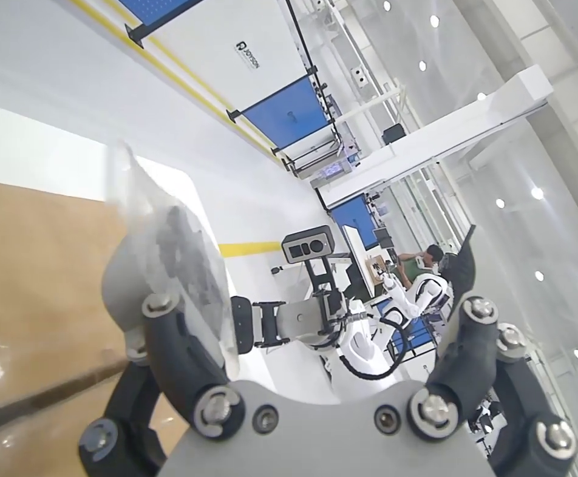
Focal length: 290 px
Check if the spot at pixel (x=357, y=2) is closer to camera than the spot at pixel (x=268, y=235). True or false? false
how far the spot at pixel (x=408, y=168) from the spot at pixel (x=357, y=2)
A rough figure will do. around 4.4 m
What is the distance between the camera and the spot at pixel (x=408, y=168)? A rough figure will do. around 5.2 m
